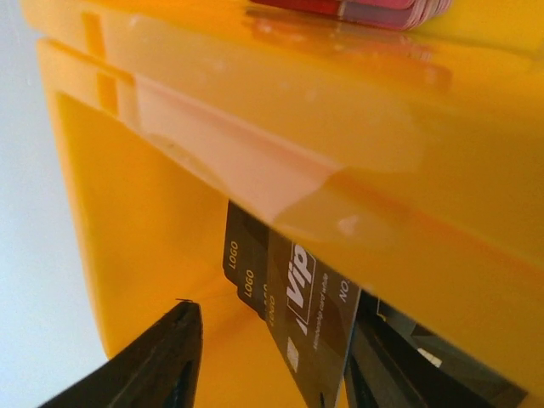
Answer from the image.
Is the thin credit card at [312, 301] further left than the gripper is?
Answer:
no
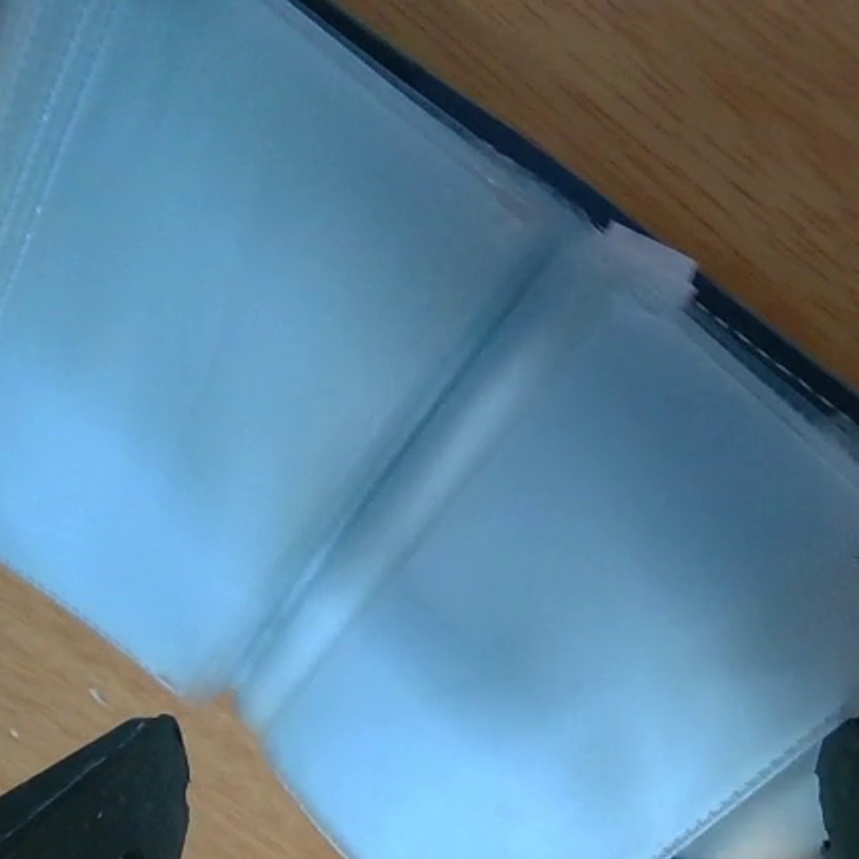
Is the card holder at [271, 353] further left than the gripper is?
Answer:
yes
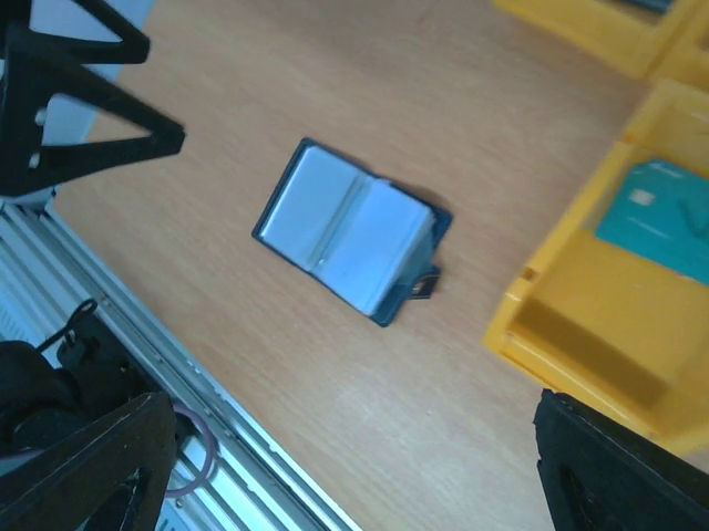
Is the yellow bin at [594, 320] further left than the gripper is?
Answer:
no
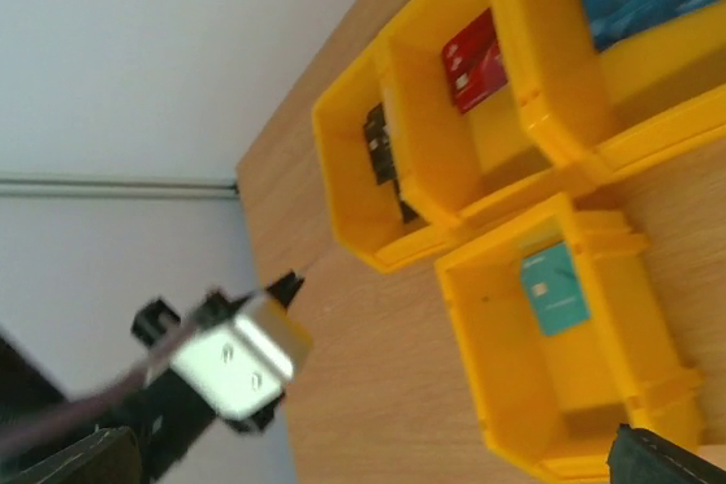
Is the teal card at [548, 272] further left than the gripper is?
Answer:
no
